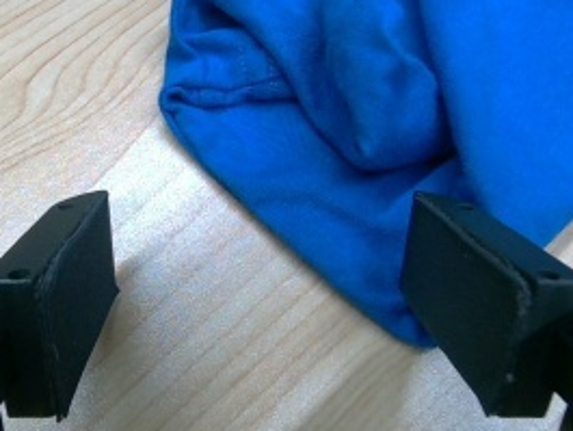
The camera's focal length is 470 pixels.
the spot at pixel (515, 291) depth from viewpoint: 6.7 centimetres.
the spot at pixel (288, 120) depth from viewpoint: 12.5 centimetres.
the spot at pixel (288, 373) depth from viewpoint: 9.7 centimetres.
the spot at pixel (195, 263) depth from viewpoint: 10.6 centimetres.
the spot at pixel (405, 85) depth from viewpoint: 11.0 centimetres.
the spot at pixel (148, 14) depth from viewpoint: 14.4 centimetres.
